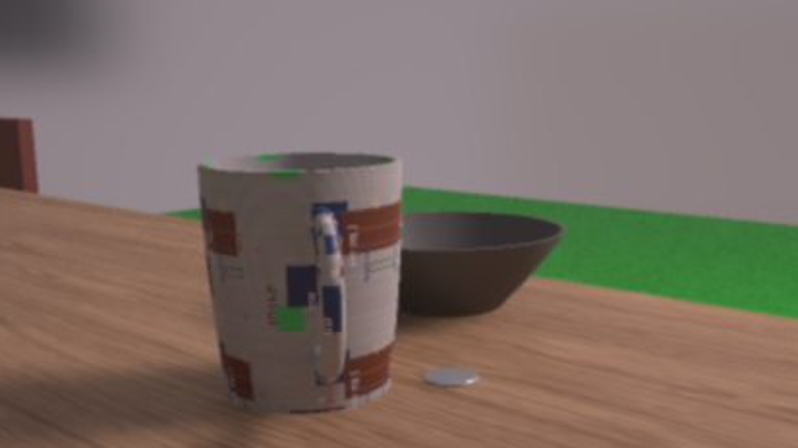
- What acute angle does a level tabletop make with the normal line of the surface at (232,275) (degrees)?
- 4°
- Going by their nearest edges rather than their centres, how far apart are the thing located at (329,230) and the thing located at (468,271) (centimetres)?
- 5 cm
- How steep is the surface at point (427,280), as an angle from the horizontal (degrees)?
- 50°
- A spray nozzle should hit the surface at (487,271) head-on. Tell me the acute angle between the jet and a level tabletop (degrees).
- 39°
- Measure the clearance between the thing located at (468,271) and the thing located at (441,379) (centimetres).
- 8 cm
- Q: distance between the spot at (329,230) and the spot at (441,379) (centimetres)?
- 12 cm
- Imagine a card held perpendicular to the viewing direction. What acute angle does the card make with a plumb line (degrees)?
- 9°
